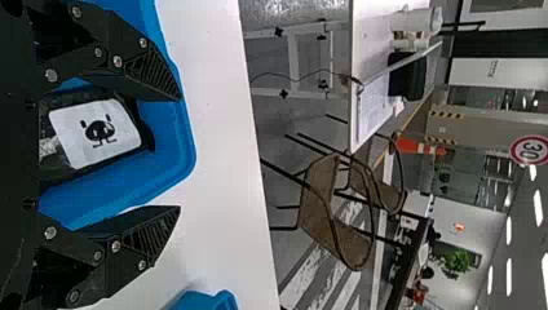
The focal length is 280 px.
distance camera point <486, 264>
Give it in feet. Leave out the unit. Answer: 28.1
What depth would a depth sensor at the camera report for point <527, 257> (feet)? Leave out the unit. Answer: 20.1
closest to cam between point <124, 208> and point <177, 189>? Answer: point <124, 208>
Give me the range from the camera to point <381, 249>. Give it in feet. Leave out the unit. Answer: 18.9
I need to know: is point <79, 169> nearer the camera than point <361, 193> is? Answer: Yes.
